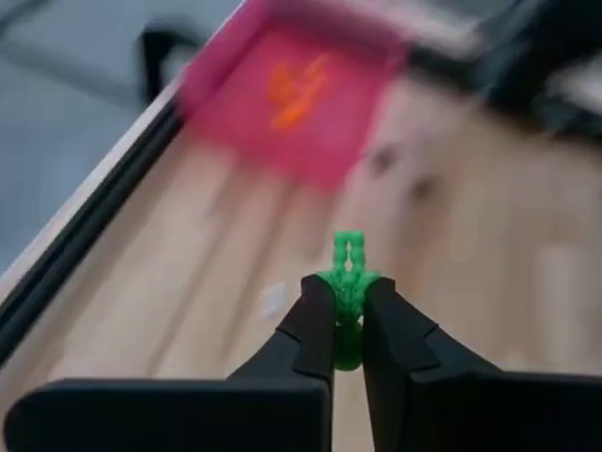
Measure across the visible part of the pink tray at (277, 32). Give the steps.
True size: about 20.0 cm
Edge pixels: (208, 41), (371, 119)
Size in the image = sqrt((371 - 208)^2 + (119 - 41)^2) = 181 px
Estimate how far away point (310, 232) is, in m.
0.390
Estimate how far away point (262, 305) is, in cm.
34.1
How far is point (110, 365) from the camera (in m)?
0.293
